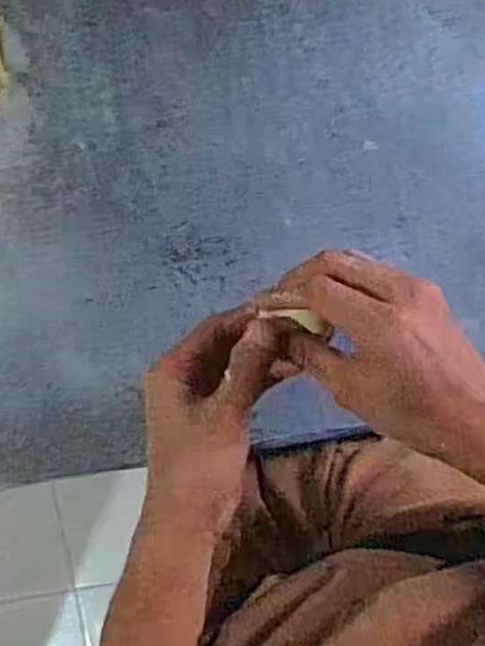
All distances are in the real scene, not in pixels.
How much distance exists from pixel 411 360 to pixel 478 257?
18.8 cm

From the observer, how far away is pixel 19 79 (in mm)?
439

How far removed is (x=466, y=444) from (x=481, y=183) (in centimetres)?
21.1

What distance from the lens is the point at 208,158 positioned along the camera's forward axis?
17.82 inches

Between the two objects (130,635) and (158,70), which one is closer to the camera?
(130,635)

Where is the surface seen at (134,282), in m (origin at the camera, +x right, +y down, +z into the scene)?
(-0.077, -0.029, 0.466)

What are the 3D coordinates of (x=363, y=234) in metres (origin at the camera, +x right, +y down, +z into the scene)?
(0.085, -0.063, 0.469)

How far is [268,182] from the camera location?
45.7 centimetres

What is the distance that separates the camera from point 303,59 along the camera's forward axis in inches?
17.45

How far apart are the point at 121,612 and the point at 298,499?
0.14m

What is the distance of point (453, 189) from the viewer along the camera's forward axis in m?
0.47

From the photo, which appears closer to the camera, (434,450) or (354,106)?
(434,450)

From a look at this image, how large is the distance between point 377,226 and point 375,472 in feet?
0.54

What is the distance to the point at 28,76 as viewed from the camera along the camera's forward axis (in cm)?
43.9

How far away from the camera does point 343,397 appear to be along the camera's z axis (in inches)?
14.24

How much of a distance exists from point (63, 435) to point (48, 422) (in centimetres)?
1.5

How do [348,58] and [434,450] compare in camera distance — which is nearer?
[434,450]

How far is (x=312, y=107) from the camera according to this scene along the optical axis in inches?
17.66

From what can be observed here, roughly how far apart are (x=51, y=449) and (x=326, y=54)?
1.109 ft

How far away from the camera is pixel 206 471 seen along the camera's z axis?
370 mm

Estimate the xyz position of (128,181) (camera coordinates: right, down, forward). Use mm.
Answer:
(-80, -99, 452)
